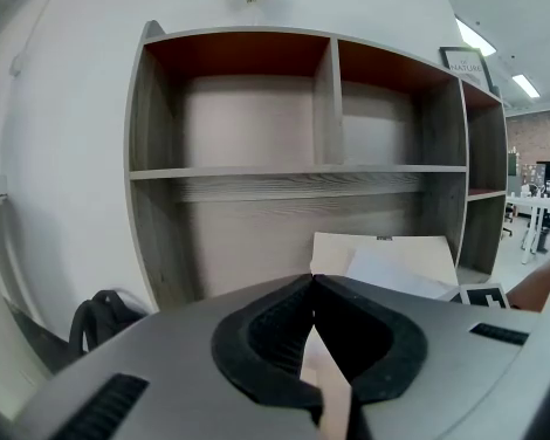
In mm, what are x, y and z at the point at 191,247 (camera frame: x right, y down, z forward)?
(-190, 65, 402)

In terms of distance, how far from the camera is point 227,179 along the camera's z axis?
34.6 cm

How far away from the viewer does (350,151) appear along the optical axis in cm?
35.3

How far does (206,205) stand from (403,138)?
50.2 centimetres

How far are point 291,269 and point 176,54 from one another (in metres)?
0.50

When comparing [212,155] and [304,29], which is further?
[212,155]

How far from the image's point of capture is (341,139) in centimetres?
22.4

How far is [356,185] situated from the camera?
354mm

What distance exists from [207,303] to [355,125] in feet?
1.37

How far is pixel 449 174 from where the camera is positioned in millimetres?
281

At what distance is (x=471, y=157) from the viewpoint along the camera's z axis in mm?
346

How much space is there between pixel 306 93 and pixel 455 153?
38.0 centimetres

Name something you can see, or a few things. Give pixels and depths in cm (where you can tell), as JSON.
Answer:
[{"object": "black bag", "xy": [101, 318]}, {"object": "sheet", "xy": [399, 274], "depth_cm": 29.9}, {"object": "folder", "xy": [387, 245], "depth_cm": 34.0}]

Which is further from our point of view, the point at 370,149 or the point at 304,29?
the point at 370,149

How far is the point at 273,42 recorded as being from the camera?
0.20 meters

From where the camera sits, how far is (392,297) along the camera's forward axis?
0.07 m

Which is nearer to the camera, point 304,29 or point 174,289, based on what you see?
point 304,29

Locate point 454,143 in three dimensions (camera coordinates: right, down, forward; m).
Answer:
(0.403, -0.163, 0.247)
